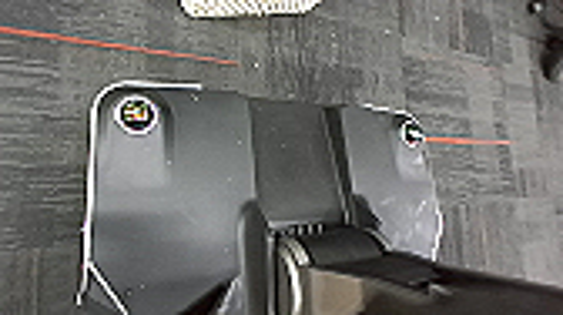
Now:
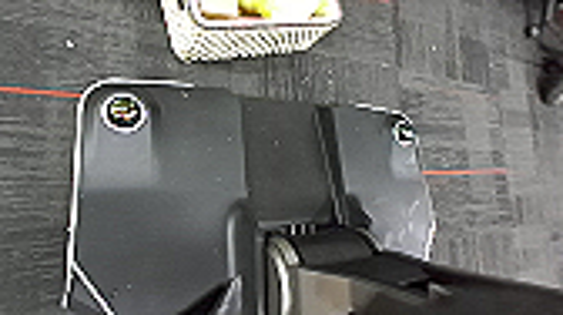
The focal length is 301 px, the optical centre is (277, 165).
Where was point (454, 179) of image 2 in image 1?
[457, 147]
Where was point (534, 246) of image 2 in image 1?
[538, 219]
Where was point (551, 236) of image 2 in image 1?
[555, 209]
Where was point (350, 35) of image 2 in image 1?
[353, 1]
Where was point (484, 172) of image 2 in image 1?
[487, 143]
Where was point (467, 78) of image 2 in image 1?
[470, 50]
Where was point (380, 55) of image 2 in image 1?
[383, 22]
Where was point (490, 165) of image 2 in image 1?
[494, 137]
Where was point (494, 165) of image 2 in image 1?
[497, 137]
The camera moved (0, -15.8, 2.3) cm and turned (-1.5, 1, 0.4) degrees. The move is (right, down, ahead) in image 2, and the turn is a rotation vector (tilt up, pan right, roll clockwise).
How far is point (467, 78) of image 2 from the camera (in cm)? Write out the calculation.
Match in image 1: (470, 50)
Lens distortion: small
With the camera's turn undone = (470, 50) rotated by (1.5, -1, -0.4) degrees = (464, 41)
Disparity in y = 41 − 78 = -37 px
Pixels from centre = 41 − 165 = -124 px
Depth = (focal length × move down − pixels from centre × move ahead) ÷ disparity = (301 × (-15.8) − (-124) × 2.3) ÷ (-37) = (-4755.8 − (-285.2)) ÷ (-37) = -4470.6 ÷ (-37) = 120.8 cm
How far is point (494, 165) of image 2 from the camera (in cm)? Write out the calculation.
Match in image 1: (497, 137)
Lens distortion: small
With the camera's turn undone = (497, 137) rotated by (1.5, -1, -0.4) degrees = (489, 128)
Disparity in y = 128 − 165 = -37 px
Pixels from centre = 128 − 165 = -37 px
Depth = (focal length × move down − pixels from centre × move ahead) ÷ disparity = (301 × (-15.8) − (-37) × 2.3) ÷ (-37) = (-4755.8 − (-85.1)) ÷ (-37) = -4670.7 ÷ (-37) = 126.2 cm
